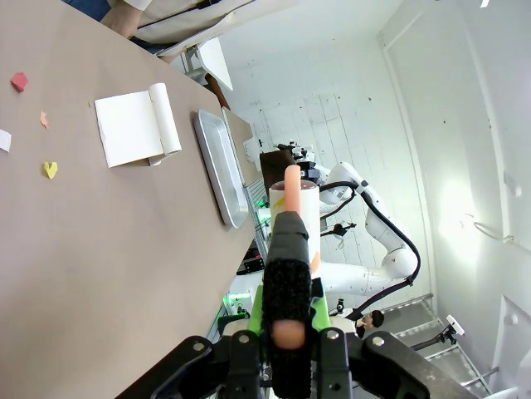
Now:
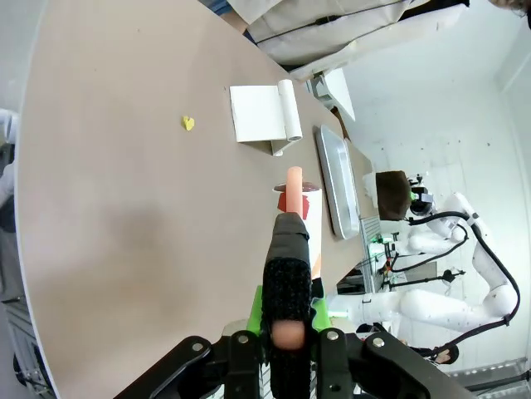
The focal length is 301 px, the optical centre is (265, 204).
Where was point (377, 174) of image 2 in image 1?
[262, 154]
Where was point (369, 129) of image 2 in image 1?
[246, 91]
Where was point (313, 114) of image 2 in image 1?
[189, 99]
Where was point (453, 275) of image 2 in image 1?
[344, 228]
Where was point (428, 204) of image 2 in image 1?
[315, 178]
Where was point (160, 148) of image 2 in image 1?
[25, 215]
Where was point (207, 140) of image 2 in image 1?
[76, 179]
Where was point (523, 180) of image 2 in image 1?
[407, 131]
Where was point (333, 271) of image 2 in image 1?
[229, 264]
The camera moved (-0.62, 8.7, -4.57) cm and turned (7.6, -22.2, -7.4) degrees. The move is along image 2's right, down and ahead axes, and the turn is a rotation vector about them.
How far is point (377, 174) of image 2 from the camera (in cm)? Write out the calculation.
Match in image 1: (262, 154)
Lens distortion: too large to triangulate
Depth ≈ 93.0 cm
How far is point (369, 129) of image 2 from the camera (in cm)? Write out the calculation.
Match in image 1: (246, 91)
Lens distortion: too large to triangulate
Depth ≈ 379.0 cm
